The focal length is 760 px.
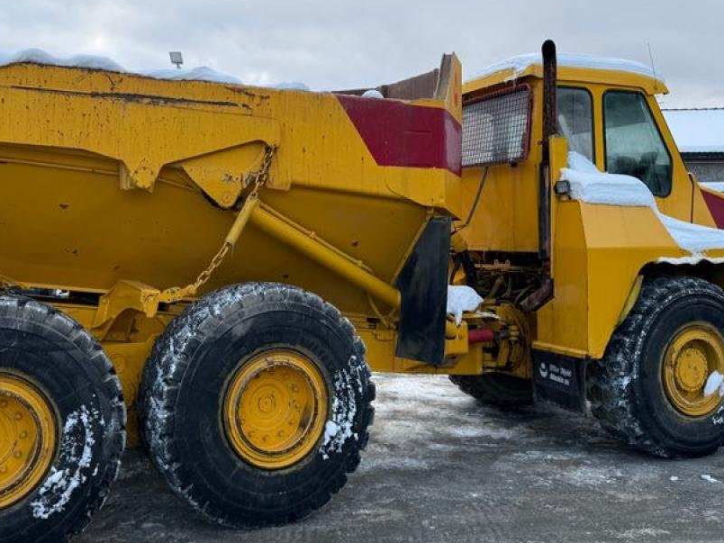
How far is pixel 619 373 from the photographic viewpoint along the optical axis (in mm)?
5098

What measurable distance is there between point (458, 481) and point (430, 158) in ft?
6.55

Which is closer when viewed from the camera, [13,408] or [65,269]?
[13,408]

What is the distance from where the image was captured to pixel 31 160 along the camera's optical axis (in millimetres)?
3396

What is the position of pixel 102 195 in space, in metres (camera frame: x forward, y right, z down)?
(3.62, -1.28, -0.37)

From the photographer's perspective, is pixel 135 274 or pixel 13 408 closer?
pixel 13 408

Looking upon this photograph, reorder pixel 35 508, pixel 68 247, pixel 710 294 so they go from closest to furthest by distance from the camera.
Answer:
pixel 35 508
pixel 68 247
pixel 710 294

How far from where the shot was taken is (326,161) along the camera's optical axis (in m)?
4.00

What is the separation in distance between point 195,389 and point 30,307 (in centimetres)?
84

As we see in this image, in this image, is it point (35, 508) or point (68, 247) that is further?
point (68, 247)

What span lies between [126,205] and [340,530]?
6.39 feet

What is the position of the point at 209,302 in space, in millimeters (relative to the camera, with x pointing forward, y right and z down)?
(3700, -754, 150)

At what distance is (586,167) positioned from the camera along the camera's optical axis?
5.38 m

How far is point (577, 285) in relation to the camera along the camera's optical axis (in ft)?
16.6

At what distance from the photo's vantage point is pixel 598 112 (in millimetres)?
5604

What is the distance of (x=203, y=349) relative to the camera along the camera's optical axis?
355 cm

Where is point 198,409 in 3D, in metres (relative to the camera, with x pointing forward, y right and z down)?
(3.54, -0.77, 0.64)

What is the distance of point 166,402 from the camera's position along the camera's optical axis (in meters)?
3.47

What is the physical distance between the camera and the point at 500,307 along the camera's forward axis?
5.64 m

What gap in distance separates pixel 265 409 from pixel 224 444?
0.98 ft

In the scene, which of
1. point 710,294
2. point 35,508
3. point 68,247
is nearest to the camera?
point 35,508

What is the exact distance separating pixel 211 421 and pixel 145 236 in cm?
103

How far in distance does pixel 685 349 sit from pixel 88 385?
3969mm
